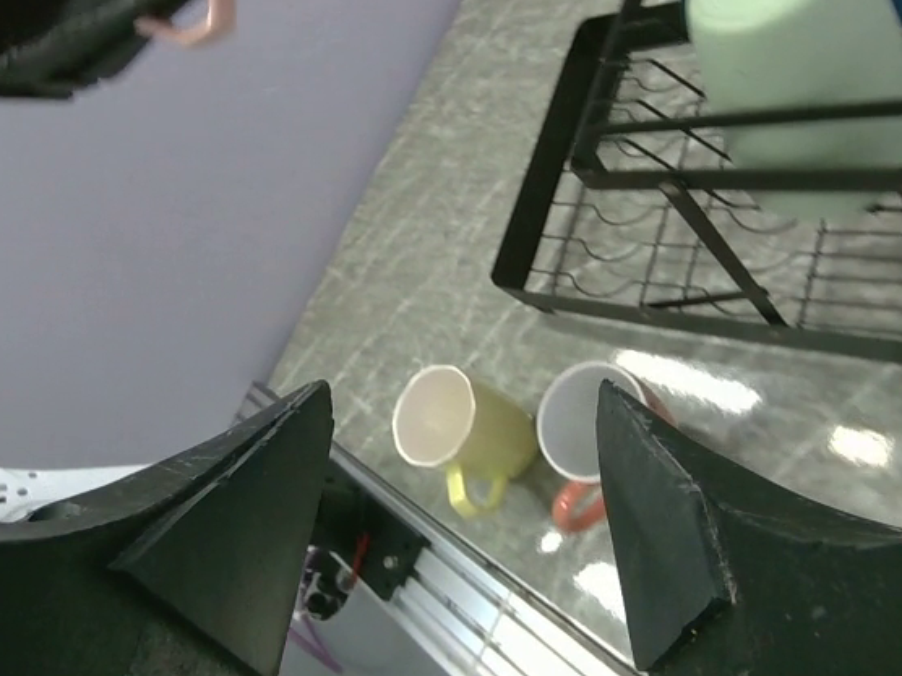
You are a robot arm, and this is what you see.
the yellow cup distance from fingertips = 38 centimeters
